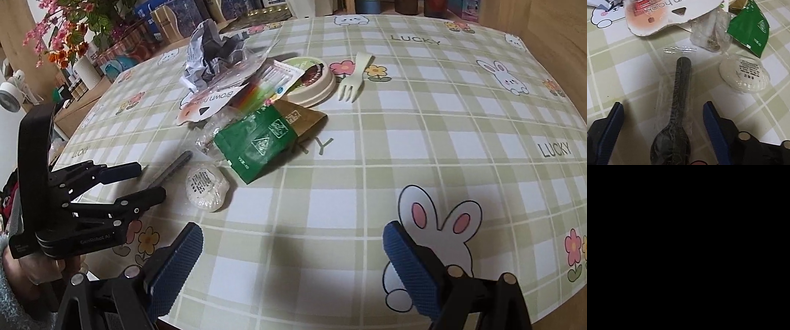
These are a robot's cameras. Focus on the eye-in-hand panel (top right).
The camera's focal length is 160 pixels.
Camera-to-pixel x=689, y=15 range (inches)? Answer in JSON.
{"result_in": 5.9}
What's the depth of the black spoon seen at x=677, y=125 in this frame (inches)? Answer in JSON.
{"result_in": 4.9}
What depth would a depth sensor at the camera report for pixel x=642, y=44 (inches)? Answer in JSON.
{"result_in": 6.3}
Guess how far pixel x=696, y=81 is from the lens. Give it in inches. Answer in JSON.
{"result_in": 5.8}
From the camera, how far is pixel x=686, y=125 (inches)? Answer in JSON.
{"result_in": 5.0}
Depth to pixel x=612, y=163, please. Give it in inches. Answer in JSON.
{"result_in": 4.1}
